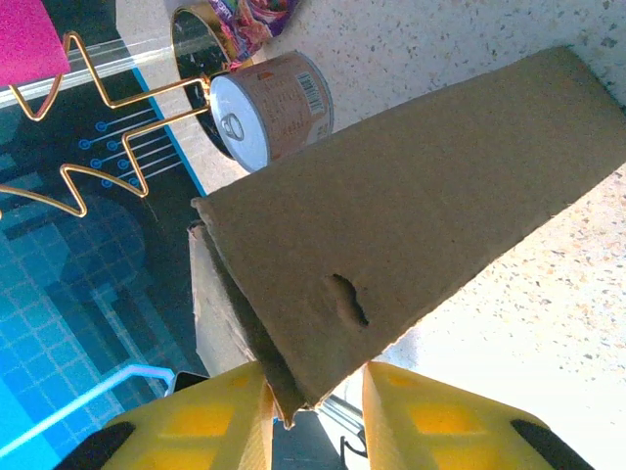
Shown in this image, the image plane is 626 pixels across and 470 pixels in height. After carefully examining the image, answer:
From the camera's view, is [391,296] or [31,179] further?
[31,179]

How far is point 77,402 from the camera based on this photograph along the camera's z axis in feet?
2.068

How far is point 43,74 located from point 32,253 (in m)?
0.473

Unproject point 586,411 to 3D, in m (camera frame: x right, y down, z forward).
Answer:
(0.166, 0.105, 0.231)

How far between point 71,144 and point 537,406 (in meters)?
0.745

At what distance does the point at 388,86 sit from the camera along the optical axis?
9.14 inches

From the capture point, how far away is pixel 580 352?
0.214 m

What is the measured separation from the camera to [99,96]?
2.218ft

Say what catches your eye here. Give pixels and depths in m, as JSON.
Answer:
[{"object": "box", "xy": [411, 215], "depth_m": 0.096}]

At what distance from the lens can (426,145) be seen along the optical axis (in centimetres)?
10.6

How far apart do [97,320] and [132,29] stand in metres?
0.471

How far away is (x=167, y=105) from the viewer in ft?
1.992

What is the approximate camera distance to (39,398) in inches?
23.92

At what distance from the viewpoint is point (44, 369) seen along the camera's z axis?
614 mm

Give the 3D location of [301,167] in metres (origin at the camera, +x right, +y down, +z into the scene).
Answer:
(-0.003, -0.017, 0.090)

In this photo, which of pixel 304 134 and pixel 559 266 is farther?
pixel 304 134

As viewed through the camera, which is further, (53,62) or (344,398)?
(344,398)

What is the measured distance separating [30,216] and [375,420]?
2.378ft
